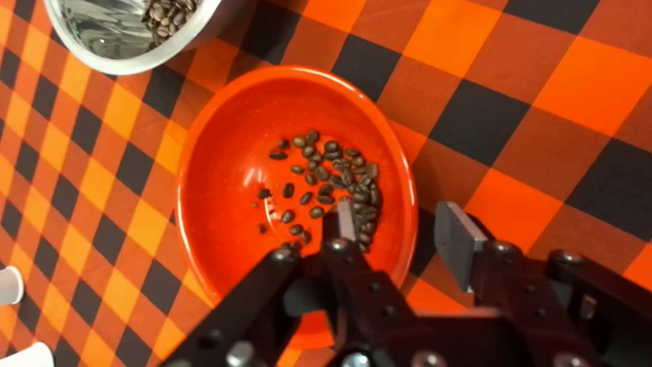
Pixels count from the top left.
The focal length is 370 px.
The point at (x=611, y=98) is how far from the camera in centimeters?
19.1cm
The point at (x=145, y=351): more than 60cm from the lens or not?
No
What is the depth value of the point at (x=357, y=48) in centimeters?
24.9cm
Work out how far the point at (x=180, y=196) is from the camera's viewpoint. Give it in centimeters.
25.0cm
